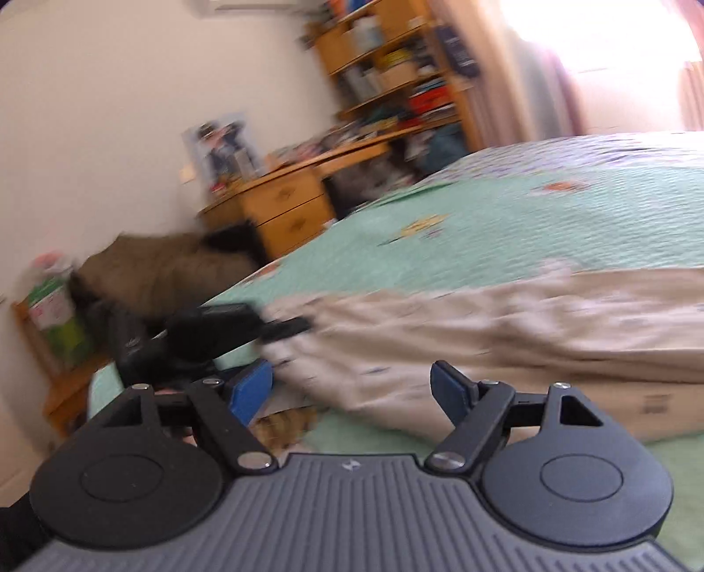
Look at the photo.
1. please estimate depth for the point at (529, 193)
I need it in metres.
About 0.59 m.
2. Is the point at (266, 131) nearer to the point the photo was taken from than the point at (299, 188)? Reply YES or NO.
NO.
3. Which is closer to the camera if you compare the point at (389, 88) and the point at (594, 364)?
The point at (594, 364).
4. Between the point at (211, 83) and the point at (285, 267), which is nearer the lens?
The closer one is the point at (285, 267).
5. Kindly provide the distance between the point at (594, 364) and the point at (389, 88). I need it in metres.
Looks like 2.33 m.
